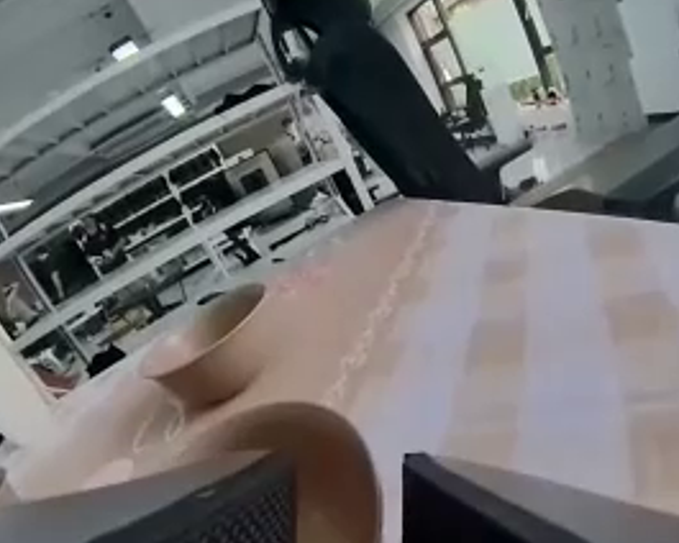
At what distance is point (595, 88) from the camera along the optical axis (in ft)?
9.91

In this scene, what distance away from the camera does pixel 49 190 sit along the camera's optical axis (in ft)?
15.43

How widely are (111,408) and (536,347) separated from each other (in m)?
0.41

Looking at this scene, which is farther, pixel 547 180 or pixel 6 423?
pixel 547 180

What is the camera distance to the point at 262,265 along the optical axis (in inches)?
86.52

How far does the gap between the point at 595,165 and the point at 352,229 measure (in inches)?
120.31

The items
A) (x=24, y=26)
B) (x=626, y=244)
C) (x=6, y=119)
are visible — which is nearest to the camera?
(x=626, y=244)

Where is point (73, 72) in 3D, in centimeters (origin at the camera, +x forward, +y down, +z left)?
(292.6, -180.6, 246.1)

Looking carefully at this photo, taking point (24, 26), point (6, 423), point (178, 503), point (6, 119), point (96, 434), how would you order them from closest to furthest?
point (178, 503) < point (96, 434) < point (6, 423) < point (24, 26) < point (6, 119)

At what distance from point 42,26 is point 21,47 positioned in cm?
25.5

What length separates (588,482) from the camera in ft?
0.35

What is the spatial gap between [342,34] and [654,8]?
3.41 meters

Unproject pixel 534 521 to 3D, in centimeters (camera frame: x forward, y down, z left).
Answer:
(6.3, 4.9, -3.7)

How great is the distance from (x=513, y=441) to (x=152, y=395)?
331 mm

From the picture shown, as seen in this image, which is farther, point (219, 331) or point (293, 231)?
point (293, 231)

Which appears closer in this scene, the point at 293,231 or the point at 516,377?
the point at 516,377

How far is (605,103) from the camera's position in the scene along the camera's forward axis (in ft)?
9.84

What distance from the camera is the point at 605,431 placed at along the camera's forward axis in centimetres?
11.7

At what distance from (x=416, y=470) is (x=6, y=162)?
2.45 meters

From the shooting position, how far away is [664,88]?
7.806ft

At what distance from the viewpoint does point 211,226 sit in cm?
180.5

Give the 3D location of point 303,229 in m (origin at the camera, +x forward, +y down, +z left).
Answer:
(2.426, -0.267, 0.228)

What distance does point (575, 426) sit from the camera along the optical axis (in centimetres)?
12.6
